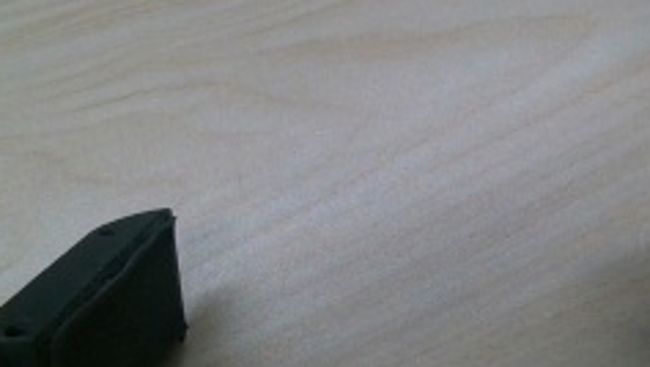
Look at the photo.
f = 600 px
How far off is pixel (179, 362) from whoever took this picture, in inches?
3.9 inches
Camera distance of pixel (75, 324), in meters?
0.066 meters
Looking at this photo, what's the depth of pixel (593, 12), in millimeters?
134 millimeters
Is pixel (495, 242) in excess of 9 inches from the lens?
No
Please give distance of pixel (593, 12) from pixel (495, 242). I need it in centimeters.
6.5 centimeters
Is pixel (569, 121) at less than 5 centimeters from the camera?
No
